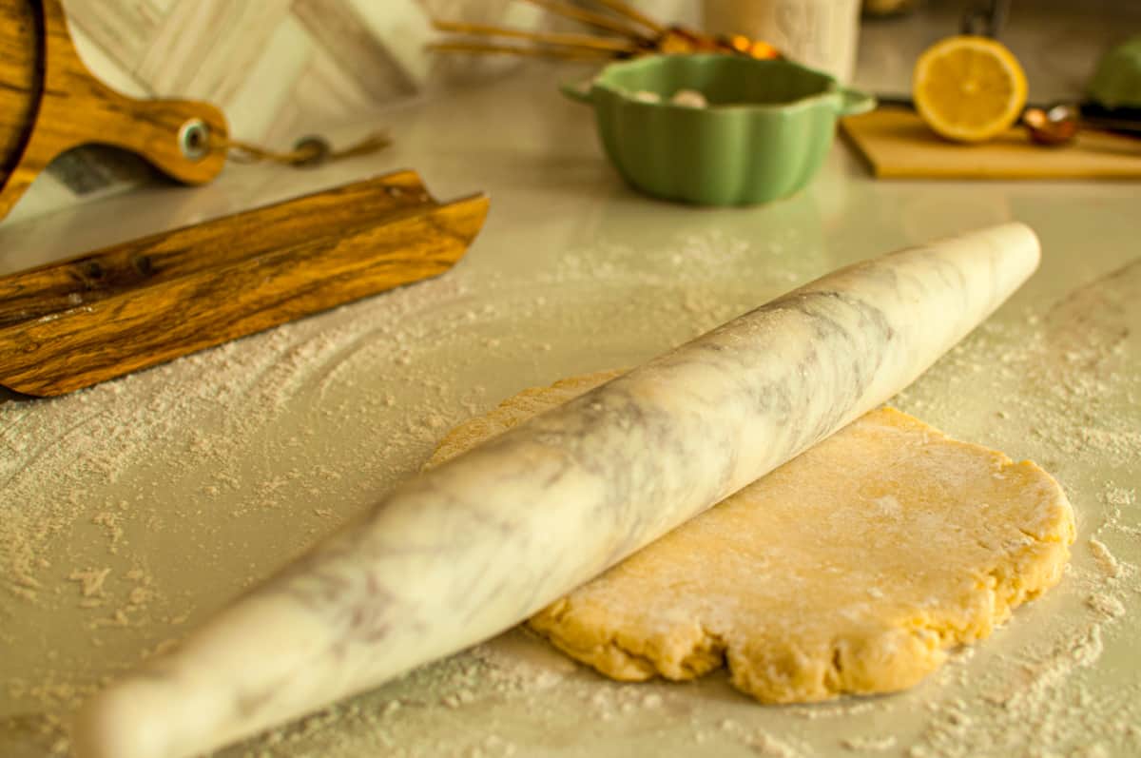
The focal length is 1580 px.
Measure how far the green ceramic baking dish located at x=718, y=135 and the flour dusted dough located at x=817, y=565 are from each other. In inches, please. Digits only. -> 10.7
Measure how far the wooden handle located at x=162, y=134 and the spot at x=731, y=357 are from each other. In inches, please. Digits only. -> 13.4
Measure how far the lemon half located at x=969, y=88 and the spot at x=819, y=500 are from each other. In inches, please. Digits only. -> 14.4
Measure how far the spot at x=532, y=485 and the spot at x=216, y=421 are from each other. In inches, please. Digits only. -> 6.2
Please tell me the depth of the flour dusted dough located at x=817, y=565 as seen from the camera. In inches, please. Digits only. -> 19.9
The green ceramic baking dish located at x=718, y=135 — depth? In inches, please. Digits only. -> 28.3
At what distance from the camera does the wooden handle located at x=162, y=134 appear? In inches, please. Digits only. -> 29.0
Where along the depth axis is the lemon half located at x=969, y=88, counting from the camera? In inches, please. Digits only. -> 32.2
